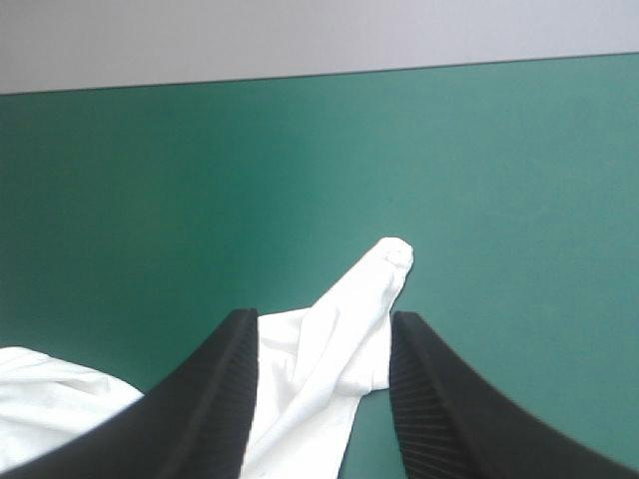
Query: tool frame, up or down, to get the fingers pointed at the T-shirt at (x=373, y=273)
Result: down
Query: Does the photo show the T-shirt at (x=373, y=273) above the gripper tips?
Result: yes
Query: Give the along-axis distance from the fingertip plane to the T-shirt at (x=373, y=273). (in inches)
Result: 10.4 in
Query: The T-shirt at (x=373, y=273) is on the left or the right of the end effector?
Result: right
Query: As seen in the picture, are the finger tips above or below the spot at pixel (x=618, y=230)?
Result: below
